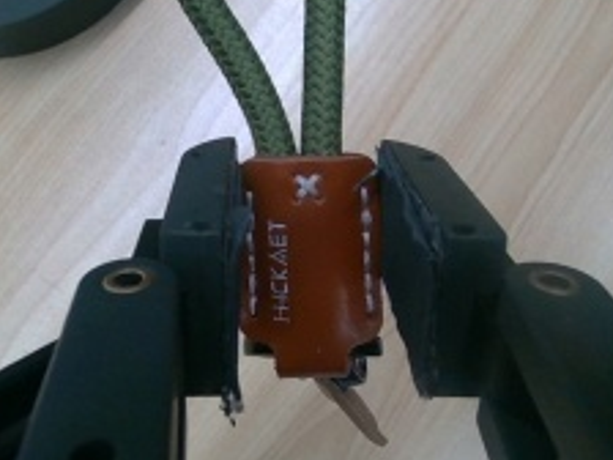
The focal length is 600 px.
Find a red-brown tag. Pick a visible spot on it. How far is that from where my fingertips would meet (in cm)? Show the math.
Where the fingertips would meet: pixel (324, 210), depth ≈ 11.2 cm
Red-brown tag: pixel (313, 308), depth ≈ 10.1 cm
Ahead = object depth - fingertip depth = 10.1 - 11.2 = -1.1 cm
Right of the fingertips ≈ -0.3 cm
Down from the fingertips ≈ 1.6 cm
Straight-line distance = √(ahead² + right² + down²) = √((-1.1)² + (-0.3)² + 1.6²) = 2.0 cm
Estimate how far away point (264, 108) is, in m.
0.107
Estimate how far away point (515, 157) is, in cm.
25.8
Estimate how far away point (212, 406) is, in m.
0.243
